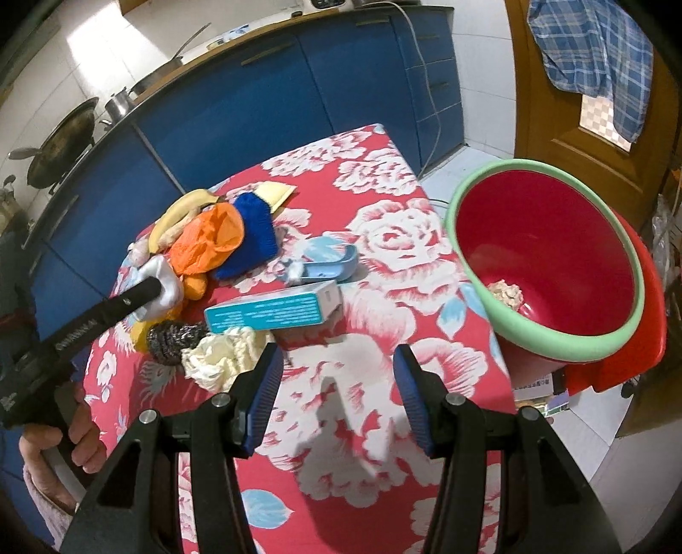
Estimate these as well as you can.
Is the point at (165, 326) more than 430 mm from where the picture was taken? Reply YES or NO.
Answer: NO
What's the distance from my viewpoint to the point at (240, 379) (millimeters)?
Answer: 89 mm
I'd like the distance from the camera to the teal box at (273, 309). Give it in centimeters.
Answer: 16.0 cm
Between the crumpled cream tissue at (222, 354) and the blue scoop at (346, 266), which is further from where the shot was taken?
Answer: the blue scoop
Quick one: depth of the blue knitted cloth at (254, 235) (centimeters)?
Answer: 23.7 cm
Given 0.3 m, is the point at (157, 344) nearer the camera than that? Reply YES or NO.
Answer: YES
